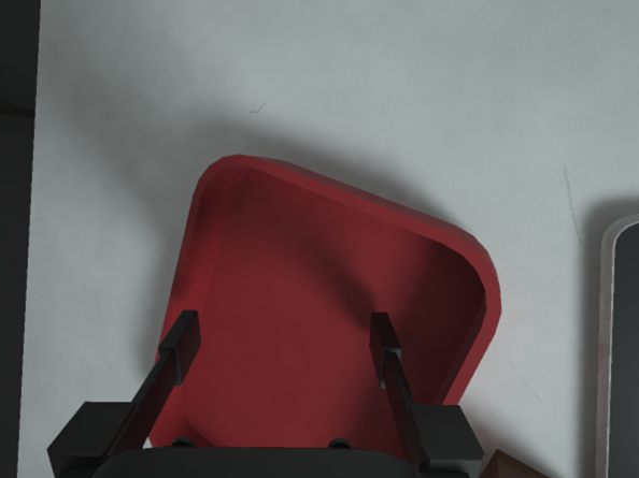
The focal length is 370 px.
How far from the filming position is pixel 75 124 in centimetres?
22.7

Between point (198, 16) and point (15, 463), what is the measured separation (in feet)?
9.402

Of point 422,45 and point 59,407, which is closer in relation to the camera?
point 422,45

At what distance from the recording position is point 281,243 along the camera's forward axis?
17.7 centimetres

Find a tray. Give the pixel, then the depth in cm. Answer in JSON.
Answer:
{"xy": [313, 306], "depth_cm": 17.5}

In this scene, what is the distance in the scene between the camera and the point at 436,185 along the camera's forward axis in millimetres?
149

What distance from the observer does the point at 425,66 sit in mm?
145

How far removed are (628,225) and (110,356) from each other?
28.3cm

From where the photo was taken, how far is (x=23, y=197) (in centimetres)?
168.0

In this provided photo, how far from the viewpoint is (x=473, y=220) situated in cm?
14.5

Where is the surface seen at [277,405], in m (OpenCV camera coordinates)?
(-0.022, 0.087, 0.191)

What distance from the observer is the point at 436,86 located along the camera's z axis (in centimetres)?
14.4

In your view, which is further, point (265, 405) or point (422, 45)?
point (265, 405)

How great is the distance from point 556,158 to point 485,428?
0.111 metres

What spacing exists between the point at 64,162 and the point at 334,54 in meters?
0.193

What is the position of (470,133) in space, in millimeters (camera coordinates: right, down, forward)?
(58, -40, 142)

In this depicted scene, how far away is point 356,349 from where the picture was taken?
0.169 meters

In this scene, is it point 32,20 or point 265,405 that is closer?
point 265,405
